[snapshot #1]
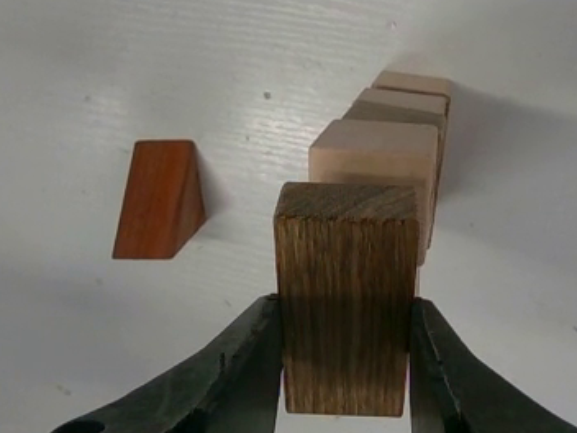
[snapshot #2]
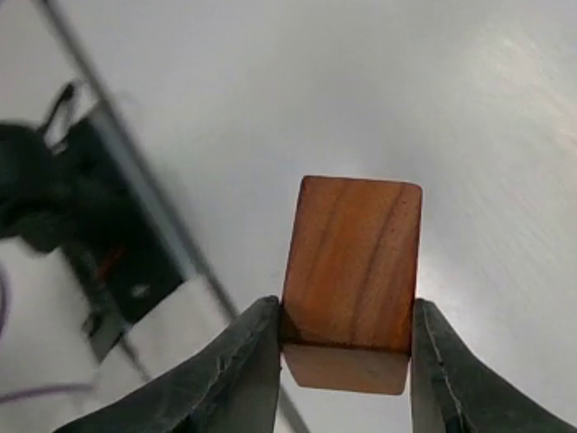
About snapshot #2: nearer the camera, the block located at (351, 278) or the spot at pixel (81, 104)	the block located at (351, 278)
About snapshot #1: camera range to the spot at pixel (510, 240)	289 mm
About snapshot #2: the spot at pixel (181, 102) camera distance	609 mm
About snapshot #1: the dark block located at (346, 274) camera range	139 mm
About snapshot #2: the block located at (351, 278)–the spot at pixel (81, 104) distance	571 mm
